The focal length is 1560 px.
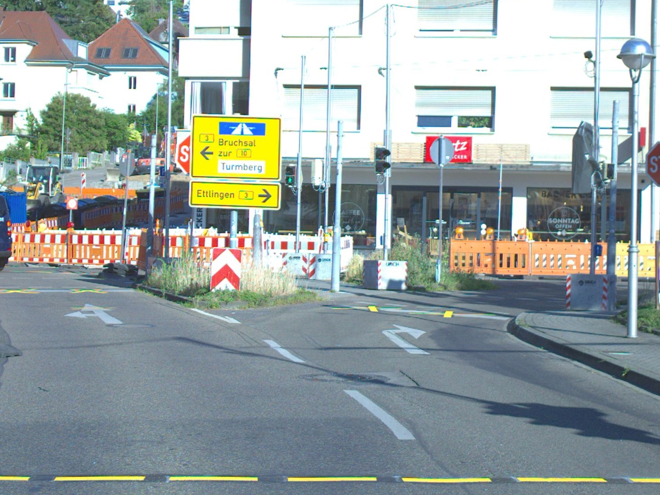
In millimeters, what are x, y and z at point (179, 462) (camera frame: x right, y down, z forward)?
(-940, 1332, 9716)

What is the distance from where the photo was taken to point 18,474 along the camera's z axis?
9.21 m

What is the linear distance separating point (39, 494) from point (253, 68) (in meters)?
42.5

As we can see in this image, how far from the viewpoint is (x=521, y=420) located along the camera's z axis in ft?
39.5

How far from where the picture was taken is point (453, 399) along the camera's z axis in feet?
44.1

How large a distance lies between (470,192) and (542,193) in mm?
2464

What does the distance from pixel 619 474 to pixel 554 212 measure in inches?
1546

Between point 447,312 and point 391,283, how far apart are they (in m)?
6.92

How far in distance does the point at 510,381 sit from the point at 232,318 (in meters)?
8.90

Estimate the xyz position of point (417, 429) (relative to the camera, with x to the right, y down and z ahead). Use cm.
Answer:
(64, 132, 1141)

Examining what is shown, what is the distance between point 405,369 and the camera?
16.0 metres

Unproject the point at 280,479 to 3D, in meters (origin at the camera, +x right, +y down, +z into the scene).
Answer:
(-0.29, 1.37, 9.28)

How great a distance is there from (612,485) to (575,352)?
9.63 metres

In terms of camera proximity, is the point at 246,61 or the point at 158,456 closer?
the point at 158,456

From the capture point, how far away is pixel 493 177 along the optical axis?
48.8m

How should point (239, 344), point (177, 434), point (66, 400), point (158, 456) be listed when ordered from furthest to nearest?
point (239, 344) → point (66, 400) → point (177, 434) → point (158, 456)

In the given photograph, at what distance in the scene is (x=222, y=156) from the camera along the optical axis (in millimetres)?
29168

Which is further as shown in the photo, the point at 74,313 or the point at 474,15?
the point at 474,15

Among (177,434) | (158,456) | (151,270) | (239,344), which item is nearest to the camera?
(158,456)

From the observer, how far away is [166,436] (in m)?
10.8

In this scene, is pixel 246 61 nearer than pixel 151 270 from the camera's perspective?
No

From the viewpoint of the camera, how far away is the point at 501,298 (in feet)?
99.4

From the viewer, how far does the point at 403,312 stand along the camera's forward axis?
1011 inches
